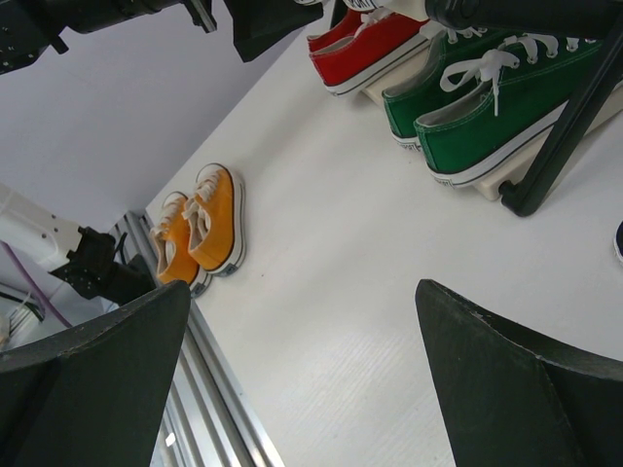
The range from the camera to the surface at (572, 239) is 12.6 inches.
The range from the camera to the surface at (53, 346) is 3.2 inches.
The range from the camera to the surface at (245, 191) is 25.8 inches.
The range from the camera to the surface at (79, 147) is 31.2 inches.
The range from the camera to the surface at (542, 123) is 13.4 inches.
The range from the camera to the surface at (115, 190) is 34.2 inches.
